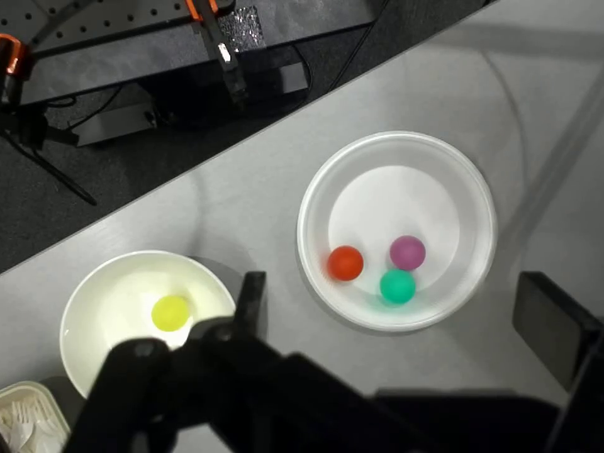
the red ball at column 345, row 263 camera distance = 20.1 inches
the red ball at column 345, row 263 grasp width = 1.6 inches
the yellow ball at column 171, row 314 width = 1.6 inches
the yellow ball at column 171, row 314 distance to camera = 19.5 inches
